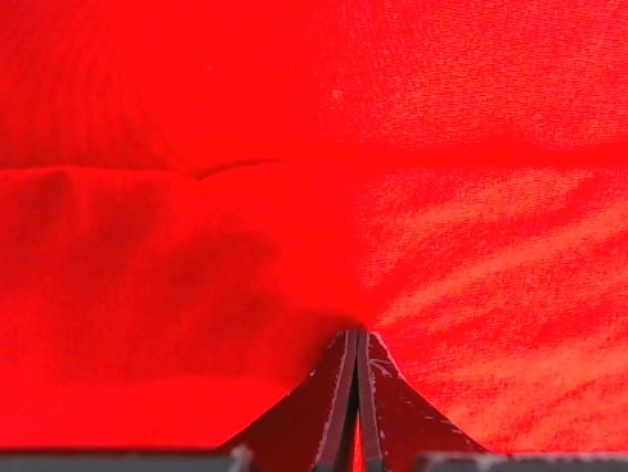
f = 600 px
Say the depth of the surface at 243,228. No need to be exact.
123 mm
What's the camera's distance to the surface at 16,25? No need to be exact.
108 mm
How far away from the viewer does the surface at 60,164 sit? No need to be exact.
117 mm
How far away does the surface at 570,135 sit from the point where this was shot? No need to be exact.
128 mm
